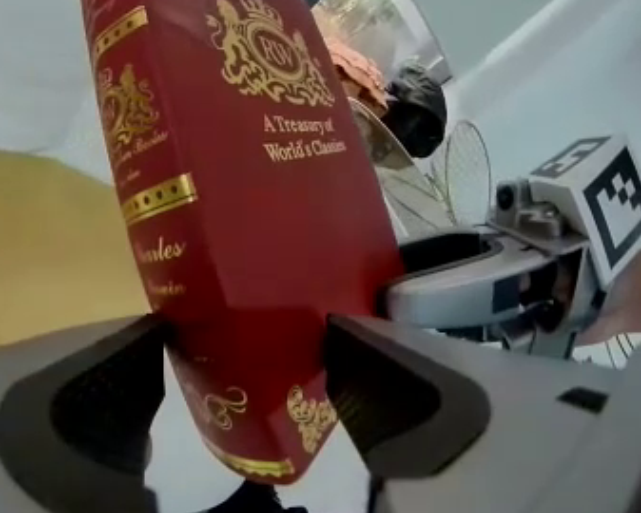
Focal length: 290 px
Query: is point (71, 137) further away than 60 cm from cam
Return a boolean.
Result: false
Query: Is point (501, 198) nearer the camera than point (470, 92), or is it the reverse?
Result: point (501, 198)
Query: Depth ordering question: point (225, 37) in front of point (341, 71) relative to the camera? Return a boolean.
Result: true
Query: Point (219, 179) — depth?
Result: 7.7 cm
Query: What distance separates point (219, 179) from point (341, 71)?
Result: 87.2 cm
